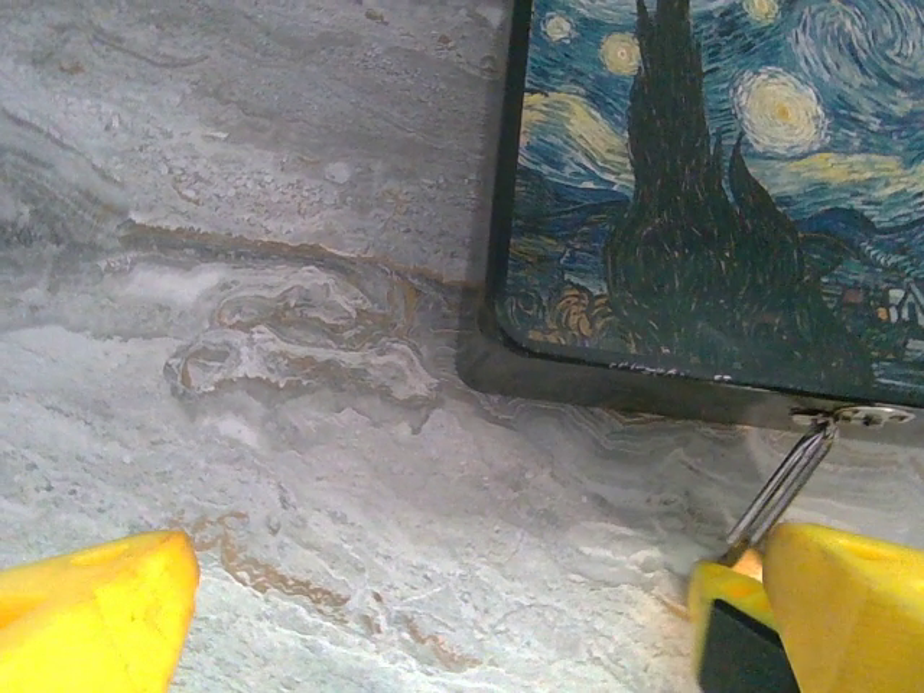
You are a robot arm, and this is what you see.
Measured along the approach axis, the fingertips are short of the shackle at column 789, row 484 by 9.4 centimetres.
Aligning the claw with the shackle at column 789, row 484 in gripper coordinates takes 11.3 centimetres to the right and 6.0 centimetres down.
